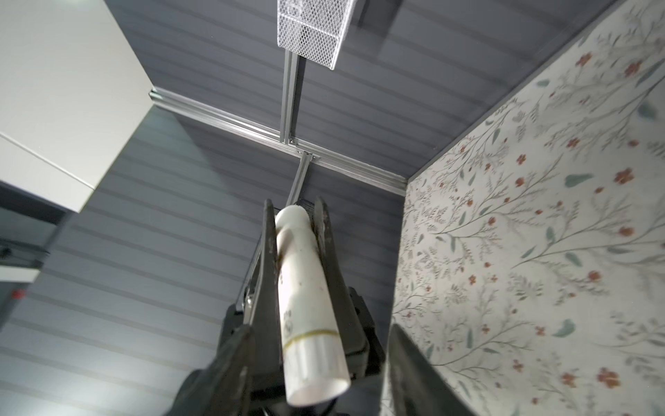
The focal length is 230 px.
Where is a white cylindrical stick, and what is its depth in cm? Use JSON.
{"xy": [317, 379], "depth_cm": 8.0}
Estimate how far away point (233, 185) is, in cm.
77.2
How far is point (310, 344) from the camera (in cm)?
8.7
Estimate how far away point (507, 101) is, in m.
0.467
